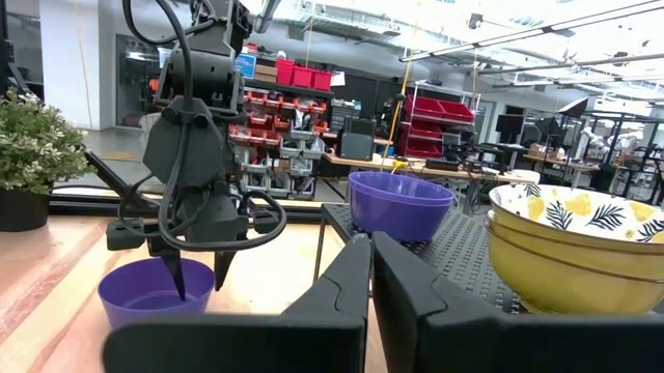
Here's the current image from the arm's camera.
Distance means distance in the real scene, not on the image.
Please determine how far apart the spot at (211,288) and the spot at (314,163) are. 2.20 metres
Please determine how far apart the spot at (462,58) and the spot at (392,80) are. 1.17 metres
Please determine how far apart the spot at (85,235) and the spot at (497,354) are. 0.68 metres
How far back from the lens is the spot at (85,235)? 0.56 metres
